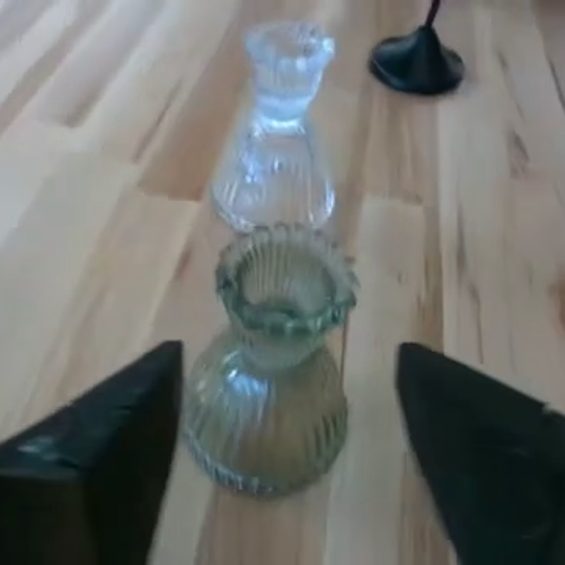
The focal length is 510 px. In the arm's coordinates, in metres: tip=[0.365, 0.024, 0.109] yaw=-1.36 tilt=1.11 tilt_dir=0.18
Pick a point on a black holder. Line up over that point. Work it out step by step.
Black holder: pixel (416, 65)
Spot straight below the gripper: (257, 535)
Offset right in the picture: about 0.114 m
Offset up in the picture: about 0.305 m
Picture right, in the arm's axes = (cos(yaw), sin(yaw)) = (cos(-1.36), sin(-1.36)) = (0.209, -0.978)
Picture up, in the arm's axes = (-sin(yaw), cos(yaw)) = (0.978, 0.209)
Move = offset right * picture right + offset up * picture up = 0.114 * (0.209, -0.978) + 0.305 * (0.978, 0.209) = (0.322, -0.048) m
Goal = tip + move = (0.365, 0.024) + (0.322, -0.048) = (0.687, -0.024) m
Distance to move = sqrt(0.322^2 + (-0.048)^2) = 0.326 m
Lined up to begin with (within 0.02 m)? 0.326 >= 0.02, so no
